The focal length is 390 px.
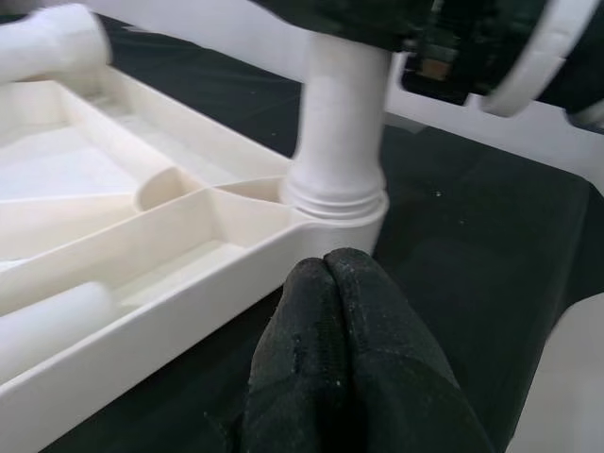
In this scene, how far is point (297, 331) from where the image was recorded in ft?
0.21

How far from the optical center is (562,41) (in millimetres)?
100

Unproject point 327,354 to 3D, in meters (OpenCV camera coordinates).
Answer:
(0.004, 0.019, 0.061)

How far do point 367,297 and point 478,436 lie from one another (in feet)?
0.09

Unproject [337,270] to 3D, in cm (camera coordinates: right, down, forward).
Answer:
(0.7, 0.7, 8.1)

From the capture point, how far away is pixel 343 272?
0.08 metres

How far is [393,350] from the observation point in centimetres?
6.0

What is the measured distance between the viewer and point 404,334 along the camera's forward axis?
6.3 centimetres

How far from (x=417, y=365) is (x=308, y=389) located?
0.057ft

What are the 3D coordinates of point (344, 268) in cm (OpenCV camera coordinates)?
(0.8, 0.7, 8.0)

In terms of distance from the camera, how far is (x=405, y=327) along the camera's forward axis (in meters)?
0.07

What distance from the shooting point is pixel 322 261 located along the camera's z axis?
0.09 meters

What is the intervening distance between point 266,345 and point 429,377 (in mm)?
27

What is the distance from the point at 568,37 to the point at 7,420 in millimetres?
169

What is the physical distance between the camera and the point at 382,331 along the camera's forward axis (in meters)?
0.06

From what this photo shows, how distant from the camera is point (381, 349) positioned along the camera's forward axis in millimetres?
61
